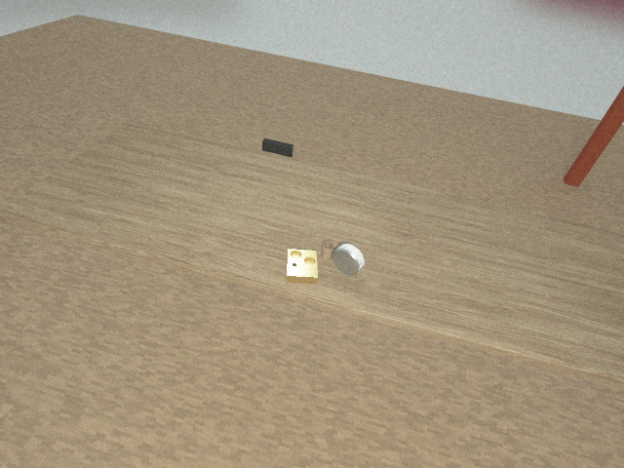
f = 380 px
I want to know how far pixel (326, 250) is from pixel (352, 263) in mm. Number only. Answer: 95
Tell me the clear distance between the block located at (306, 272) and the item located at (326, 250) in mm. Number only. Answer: 17
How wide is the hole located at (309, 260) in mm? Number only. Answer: 31
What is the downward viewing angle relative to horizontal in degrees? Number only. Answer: 41
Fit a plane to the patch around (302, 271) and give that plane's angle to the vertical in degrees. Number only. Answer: 88
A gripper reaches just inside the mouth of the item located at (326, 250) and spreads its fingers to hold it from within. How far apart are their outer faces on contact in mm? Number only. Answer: 30
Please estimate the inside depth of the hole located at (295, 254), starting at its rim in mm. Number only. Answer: 11
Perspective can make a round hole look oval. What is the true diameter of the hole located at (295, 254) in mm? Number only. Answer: 33
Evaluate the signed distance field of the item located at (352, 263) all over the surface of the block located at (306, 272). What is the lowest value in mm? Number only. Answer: 43
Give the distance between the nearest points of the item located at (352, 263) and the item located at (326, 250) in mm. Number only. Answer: 15
